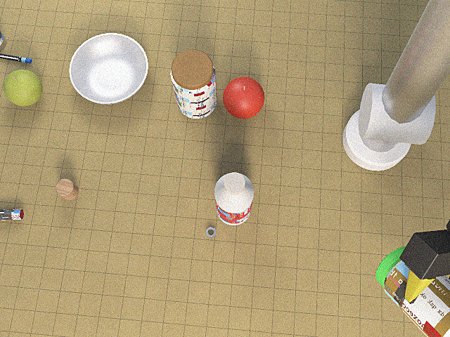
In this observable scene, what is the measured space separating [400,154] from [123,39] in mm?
535

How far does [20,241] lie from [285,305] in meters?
0.455

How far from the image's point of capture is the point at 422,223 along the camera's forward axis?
2.830 feet

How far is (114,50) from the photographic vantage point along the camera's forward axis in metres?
0.955

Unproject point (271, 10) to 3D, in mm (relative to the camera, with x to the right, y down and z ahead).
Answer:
(91, -307, 988)

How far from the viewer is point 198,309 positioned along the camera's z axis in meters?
0.825

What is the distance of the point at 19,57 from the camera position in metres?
0.953

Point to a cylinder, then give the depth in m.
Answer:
[67, 189], 0.851 m

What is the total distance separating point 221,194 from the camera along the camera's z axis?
74.3 cm

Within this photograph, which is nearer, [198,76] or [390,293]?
[390,293]

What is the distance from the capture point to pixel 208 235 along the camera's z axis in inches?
33.53

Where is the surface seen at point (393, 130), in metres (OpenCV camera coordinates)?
(0.251, -0.057, 0.759)

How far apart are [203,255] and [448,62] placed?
47.3cm

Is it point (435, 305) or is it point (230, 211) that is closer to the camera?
point (435, 305)

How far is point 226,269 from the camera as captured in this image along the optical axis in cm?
84.3

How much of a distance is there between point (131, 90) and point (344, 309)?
1.734 ft

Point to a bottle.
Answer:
[233, 198]

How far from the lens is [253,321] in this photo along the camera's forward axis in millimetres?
819

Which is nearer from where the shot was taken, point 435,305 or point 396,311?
point 435,305
